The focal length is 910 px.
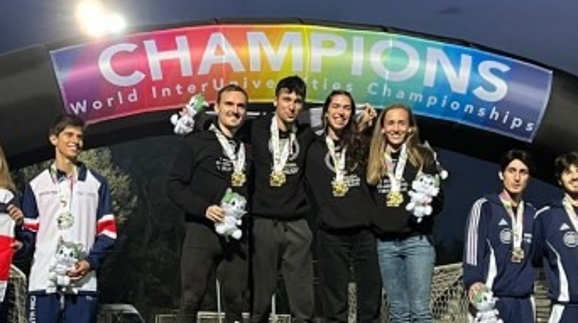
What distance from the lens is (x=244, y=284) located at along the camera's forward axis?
5.43 metres

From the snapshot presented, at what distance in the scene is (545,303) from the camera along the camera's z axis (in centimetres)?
3472

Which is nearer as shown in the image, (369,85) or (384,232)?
(384,232)

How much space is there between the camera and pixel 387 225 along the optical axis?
5.49 m

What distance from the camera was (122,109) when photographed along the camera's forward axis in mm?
7974

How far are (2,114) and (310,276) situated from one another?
11.4ft

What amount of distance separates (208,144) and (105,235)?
835 millimetres

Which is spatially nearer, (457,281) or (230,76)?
(230,76)

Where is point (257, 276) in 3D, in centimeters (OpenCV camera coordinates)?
(-19, 69, 545)

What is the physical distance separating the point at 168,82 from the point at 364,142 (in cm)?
277

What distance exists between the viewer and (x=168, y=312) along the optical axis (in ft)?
133

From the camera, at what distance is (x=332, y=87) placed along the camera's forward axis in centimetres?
830

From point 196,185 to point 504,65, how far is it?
4.07m

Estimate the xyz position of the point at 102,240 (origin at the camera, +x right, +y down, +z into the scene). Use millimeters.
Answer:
(-1103, 468, 5323)

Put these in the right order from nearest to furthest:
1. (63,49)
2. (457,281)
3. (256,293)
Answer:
(256,293) → (63,49) → (457,281)

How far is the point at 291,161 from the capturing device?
5596mm

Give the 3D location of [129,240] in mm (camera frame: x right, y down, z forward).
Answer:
(-7373, 3661, 41696)

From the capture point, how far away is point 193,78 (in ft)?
26.4

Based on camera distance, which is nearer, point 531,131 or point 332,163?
point 332,163

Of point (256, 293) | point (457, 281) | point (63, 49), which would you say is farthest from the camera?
point (457, 281)

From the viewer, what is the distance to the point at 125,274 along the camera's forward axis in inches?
1675

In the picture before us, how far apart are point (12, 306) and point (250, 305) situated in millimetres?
12572

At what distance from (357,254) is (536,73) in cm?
369
